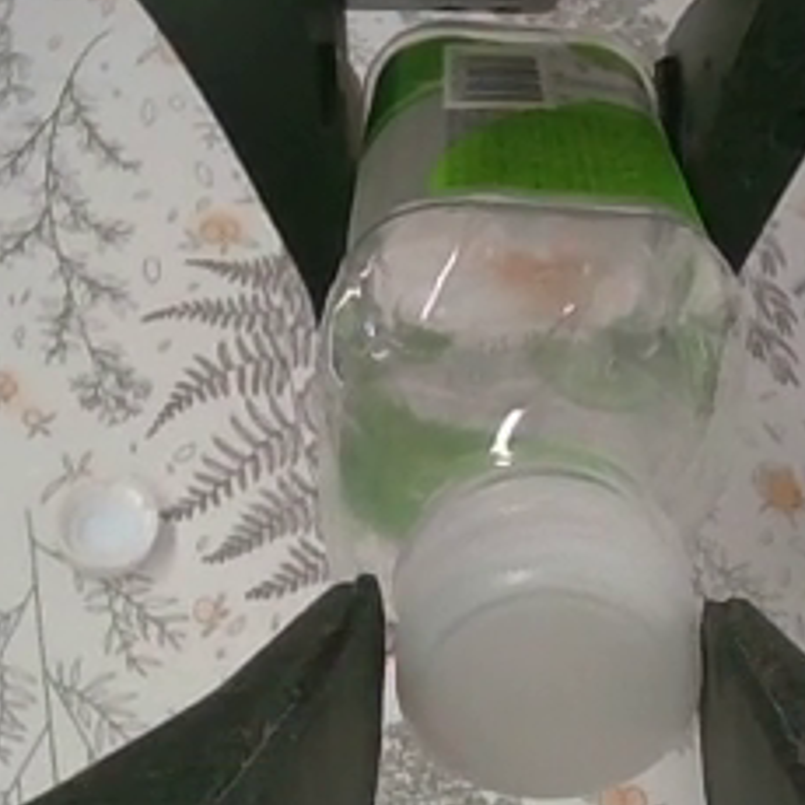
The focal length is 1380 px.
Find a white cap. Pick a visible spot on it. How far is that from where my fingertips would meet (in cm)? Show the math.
Where the fingertips would meet: at (540, 627), depth ≈ 14.9 cm
White cap: at (544, 593), depth ≈ 13.9 cm
Forward = object depth - fingertip depth = 13.9 - 14.9 = -1.0 cm
Right of the fingertips ≈ 0.1 cm
Down from the fingertips ≈ -0.5 cm
Total distance = sqrt(forward^2 + right^2 + down^2) = sqrt((-1.0)^2 + 0.1^2 + (-0.5)^2) = 1.1 cm
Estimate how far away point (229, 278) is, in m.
0.485
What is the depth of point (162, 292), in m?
0.475
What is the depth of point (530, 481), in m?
0.150
